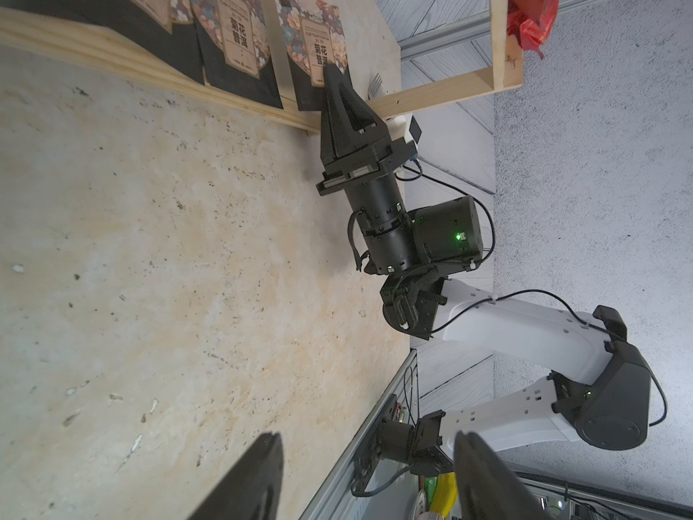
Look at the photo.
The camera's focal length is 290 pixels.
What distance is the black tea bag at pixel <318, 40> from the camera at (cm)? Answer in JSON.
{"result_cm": 27.6}
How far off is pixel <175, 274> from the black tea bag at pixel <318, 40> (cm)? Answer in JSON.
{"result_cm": 22.8}
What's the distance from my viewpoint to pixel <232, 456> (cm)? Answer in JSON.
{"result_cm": 25.3}
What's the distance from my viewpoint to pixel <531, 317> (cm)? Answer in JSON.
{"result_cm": 31.2}
